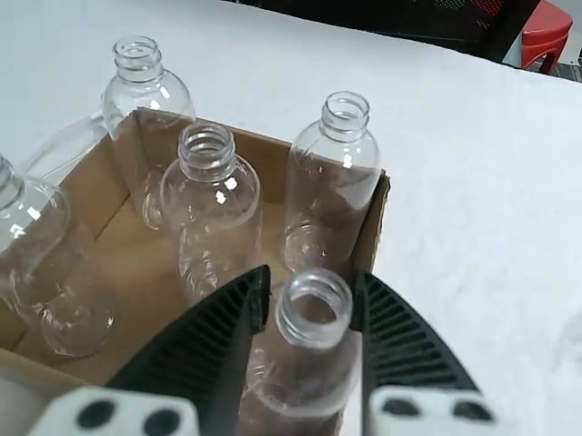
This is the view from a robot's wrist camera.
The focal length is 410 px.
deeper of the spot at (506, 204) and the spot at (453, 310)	The spot at (506, 204).
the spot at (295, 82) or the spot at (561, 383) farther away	The spot at (295, 82).
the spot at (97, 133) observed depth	0.292 metres.
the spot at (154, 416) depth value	0.071 metres.
